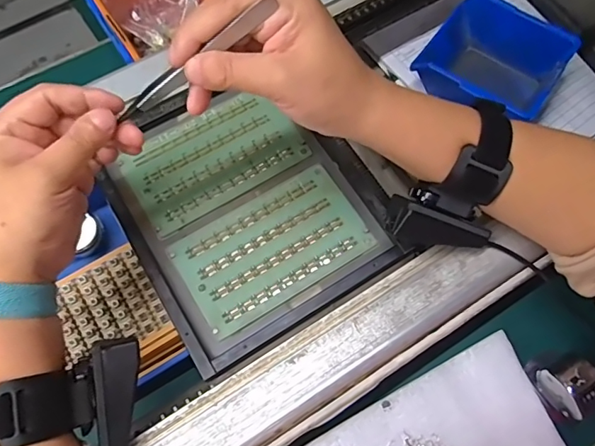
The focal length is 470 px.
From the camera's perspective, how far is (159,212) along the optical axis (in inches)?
15.16

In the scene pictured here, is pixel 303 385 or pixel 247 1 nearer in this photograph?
pixel 247 1

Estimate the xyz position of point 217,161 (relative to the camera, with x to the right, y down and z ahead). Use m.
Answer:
(-0.064, -0.049, 0.398)

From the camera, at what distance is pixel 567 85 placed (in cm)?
52.7

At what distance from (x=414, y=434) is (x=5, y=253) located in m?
0.30

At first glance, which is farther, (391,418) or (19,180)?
(391,418)

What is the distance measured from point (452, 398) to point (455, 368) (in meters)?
0.02

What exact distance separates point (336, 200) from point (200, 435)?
0.20 metres

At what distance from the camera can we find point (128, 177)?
400 millimetres

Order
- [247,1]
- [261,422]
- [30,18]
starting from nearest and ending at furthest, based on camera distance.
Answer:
[247,1] < [261,422] < [30,18]

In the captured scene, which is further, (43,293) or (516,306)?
(516,306)

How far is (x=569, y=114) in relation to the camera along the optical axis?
51.2 cm

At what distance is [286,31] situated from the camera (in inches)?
9.58

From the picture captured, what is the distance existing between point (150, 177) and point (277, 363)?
184 mm

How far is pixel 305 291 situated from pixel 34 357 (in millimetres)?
173

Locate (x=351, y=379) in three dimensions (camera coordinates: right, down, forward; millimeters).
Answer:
(38, 107, 317)

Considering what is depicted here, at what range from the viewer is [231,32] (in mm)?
251

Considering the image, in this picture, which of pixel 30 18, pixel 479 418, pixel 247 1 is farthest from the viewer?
pixel 30 18

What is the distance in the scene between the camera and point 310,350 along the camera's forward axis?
0.32 meters

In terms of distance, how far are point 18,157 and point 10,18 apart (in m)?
1.66

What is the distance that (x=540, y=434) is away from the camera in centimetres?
34.3

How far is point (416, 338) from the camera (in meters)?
0.33

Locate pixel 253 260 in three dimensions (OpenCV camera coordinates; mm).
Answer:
(-32, 29, 362)
